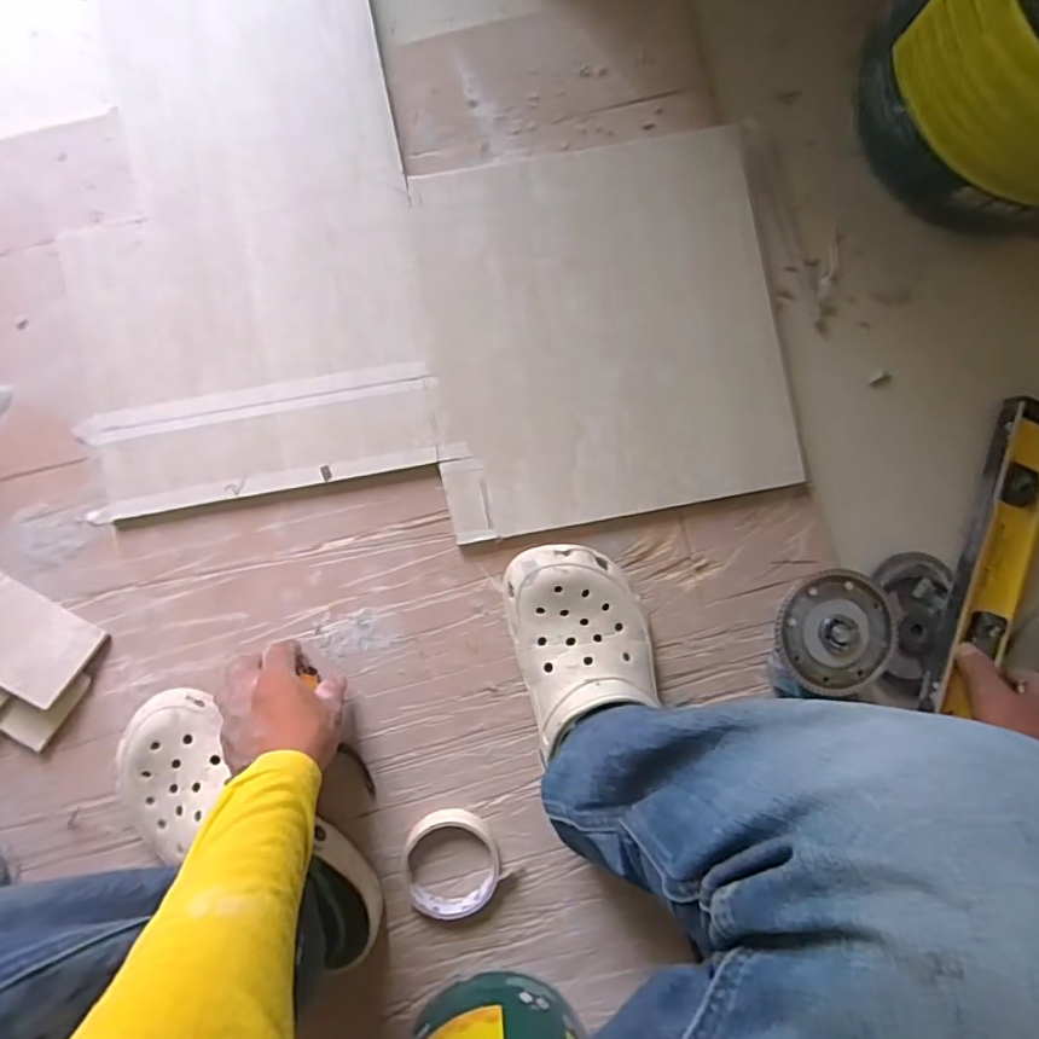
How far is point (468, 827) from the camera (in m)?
0.59
